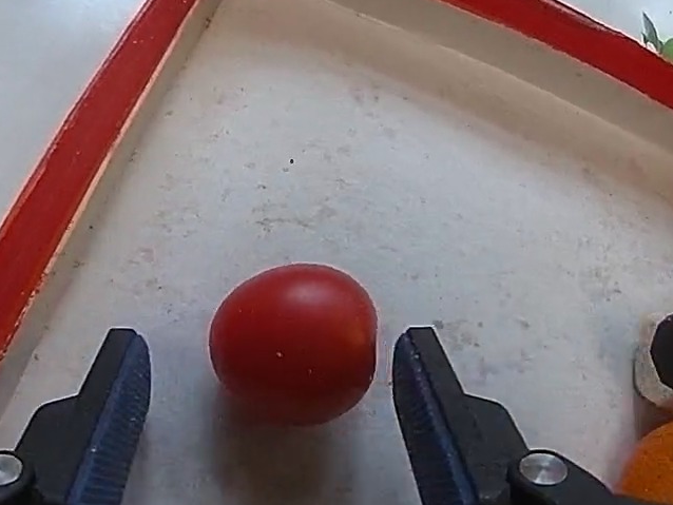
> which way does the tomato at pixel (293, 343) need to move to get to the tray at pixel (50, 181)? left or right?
left
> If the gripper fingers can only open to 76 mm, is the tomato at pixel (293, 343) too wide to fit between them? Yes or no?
no
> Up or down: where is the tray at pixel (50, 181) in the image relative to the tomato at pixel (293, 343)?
up
